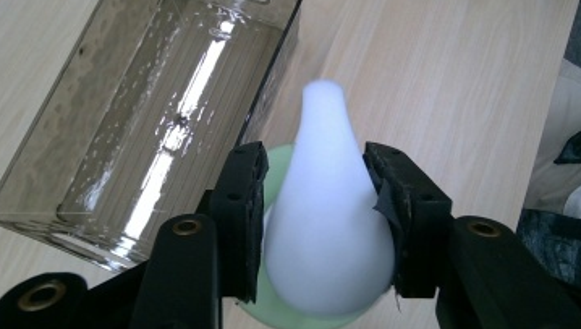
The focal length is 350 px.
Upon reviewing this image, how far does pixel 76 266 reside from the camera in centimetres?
31.7

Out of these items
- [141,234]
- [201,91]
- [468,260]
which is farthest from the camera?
[201,91]

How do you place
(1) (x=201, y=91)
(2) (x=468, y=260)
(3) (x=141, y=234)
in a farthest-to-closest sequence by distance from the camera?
(1) (x=201, y=91) > (3) (x=141, y=234) > (2) (x=468, y=260)

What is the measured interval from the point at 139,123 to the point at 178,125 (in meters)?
0.038

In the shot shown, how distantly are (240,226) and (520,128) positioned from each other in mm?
363

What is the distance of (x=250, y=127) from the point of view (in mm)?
277

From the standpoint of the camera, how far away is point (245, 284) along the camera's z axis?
8.1 centimetres

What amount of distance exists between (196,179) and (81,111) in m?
0.118

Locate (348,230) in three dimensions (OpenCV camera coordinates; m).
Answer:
(0.014, 0.016, 0.083)

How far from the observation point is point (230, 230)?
77 millimetres

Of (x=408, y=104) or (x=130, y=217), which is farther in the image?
(x=408, y=104)

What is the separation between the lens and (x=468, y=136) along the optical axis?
1.131ft

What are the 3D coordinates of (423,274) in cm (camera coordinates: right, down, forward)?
(3.0, 2.5, 8.1)

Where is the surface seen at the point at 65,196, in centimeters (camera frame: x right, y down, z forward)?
(-21.3, 3.1, 32.7)

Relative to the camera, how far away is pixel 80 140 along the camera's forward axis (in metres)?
0.320

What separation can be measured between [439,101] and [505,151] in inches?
3.12

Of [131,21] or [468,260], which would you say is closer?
[468,260]

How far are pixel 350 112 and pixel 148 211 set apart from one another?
0.705 ft

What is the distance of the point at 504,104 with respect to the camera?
351 millimetres

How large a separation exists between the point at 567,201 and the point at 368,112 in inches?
9.01

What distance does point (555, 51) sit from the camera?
36.2 centimetres

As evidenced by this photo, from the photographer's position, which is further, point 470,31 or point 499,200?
point 470,31

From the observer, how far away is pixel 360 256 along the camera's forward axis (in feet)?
0.267
